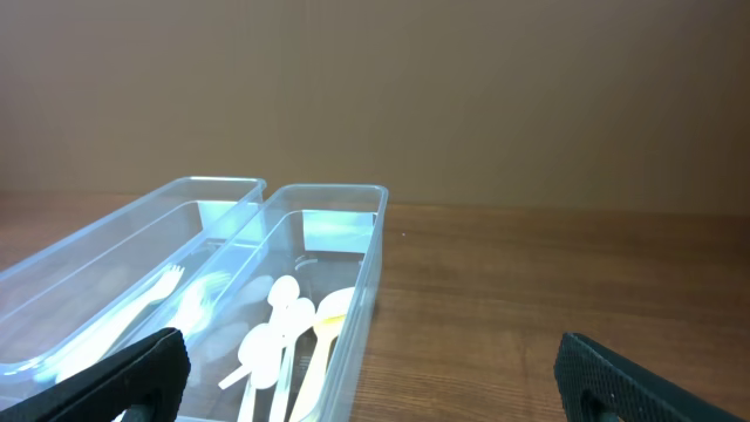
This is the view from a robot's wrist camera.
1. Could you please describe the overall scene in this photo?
Two clear plastic bins sit side by side on a brown wooden surface, with a plain tan wall behind them. The left bin holds pale forks, while the right one holds several light-coloured spoons. Two dark gripper fingers reach in from the lower left and lower right.
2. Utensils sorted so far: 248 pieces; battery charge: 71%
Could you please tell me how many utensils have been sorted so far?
248 pieces
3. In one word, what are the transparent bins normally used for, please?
Storage
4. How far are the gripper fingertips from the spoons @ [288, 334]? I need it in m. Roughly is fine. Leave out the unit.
0.28
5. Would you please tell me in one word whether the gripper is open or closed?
Open
